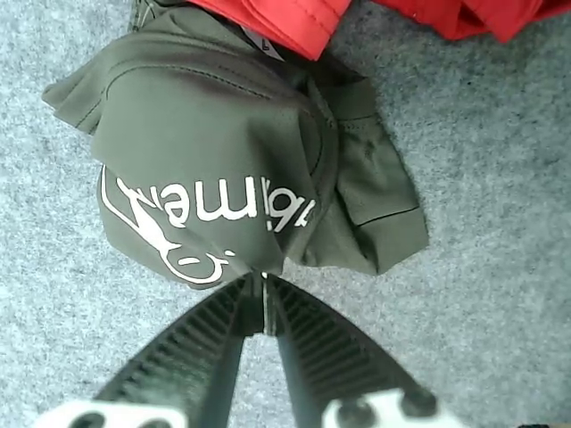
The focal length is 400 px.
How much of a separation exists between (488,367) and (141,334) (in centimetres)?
20.8

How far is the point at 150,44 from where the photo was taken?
6.32 inches

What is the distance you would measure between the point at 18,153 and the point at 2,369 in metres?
0.154

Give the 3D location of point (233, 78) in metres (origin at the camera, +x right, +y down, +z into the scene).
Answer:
(-0.018, -0.049, 0.145)

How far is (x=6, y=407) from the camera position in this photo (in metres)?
0.285

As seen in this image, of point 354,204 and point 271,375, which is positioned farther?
point 271,375

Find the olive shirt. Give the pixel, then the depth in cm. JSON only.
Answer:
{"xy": [214, 160], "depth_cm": 12.9}

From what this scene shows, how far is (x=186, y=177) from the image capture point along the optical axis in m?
0.133

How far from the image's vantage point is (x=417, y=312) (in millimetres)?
228

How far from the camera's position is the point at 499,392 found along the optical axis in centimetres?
23.3

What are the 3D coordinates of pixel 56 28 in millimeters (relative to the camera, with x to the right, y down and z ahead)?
(-118, -97, 208)

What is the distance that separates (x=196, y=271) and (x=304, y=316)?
86 mm

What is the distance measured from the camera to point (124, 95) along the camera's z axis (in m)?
0.154

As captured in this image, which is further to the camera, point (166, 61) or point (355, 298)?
point (355, 298)

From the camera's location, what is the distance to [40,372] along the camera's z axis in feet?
0.894

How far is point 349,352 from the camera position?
0.092 m

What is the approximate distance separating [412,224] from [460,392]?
0.366 feet

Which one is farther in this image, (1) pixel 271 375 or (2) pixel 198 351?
(1) pixel 271 375
